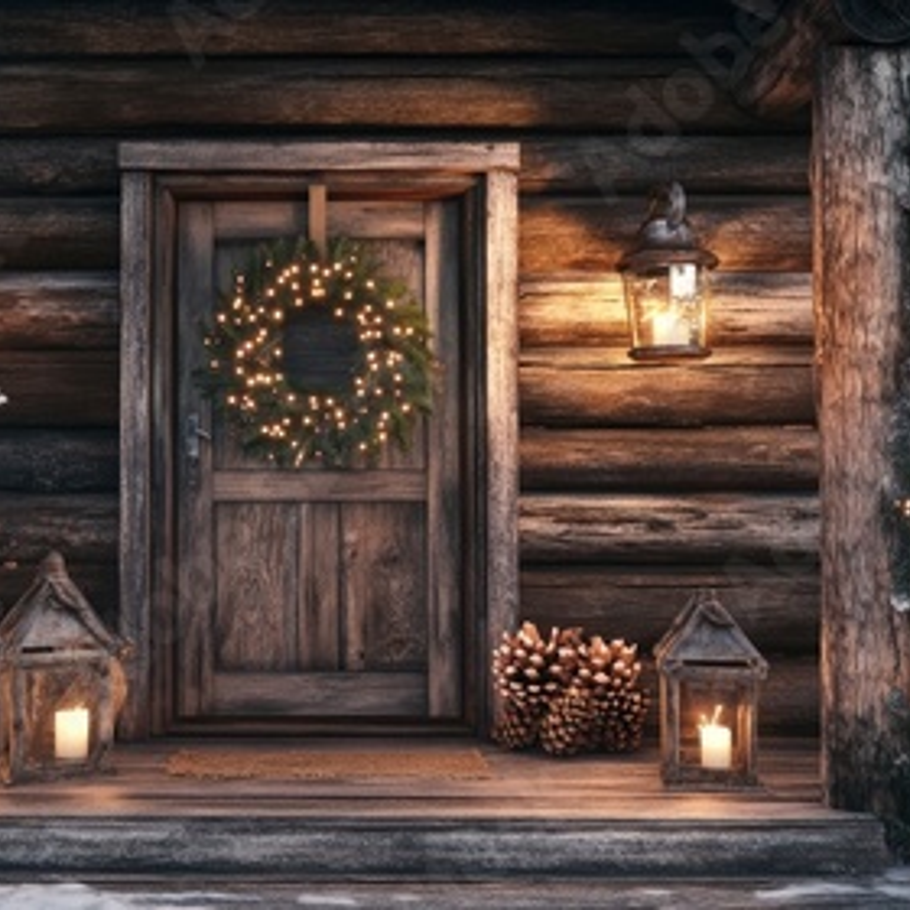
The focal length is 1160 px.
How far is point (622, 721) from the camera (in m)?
5.19
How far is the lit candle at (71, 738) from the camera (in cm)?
471.9
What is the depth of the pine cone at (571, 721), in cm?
512.9
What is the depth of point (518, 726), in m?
5.26
